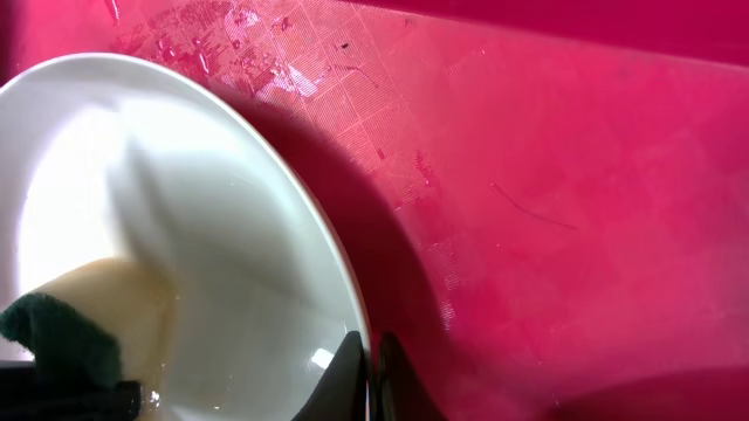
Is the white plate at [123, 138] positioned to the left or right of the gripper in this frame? Left
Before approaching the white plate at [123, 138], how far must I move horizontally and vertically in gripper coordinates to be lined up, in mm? Left 84 mm, up 40 mm
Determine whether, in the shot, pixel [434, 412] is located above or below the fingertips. Below
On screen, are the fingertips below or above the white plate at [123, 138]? Below
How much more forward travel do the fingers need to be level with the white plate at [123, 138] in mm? 53 mm
